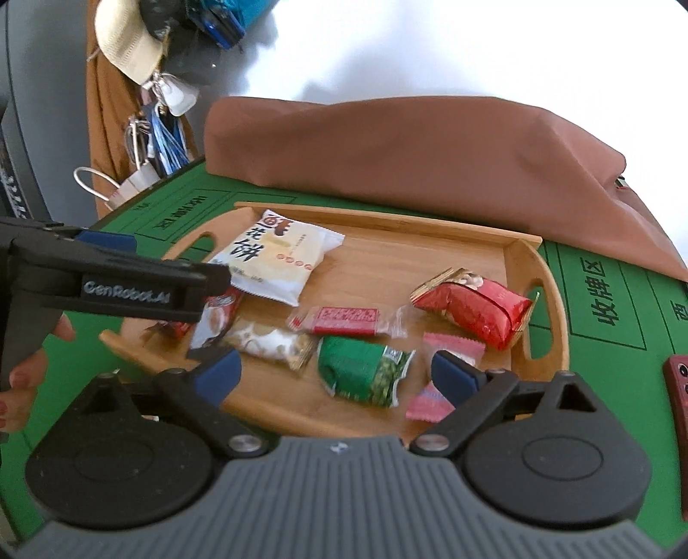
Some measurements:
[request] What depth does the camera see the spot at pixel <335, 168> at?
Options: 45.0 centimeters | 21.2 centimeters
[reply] 45.0 centimeters
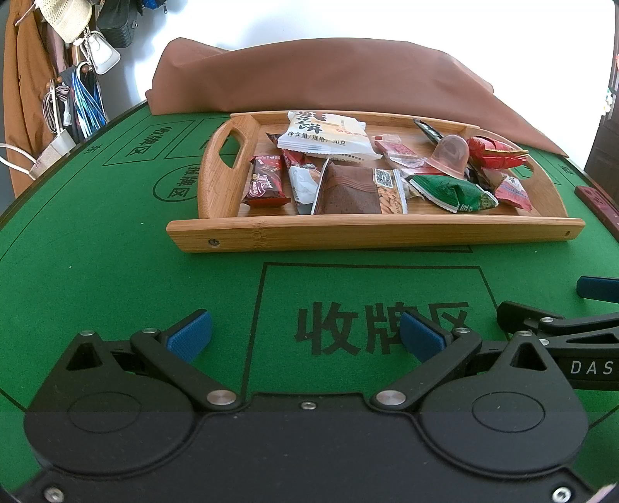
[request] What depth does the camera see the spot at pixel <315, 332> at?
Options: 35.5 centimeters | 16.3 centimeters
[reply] 16.3 centimeters
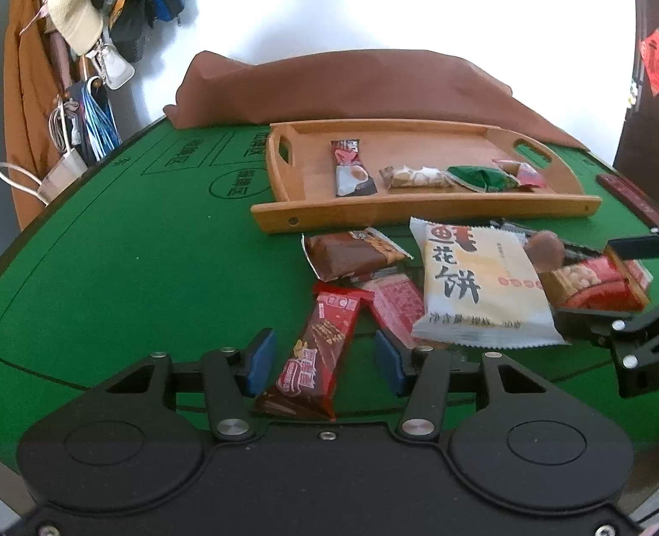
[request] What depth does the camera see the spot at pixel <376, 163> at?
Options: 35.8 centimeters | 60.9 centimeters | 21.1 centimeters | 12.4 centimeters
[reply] 35.8 centimeters
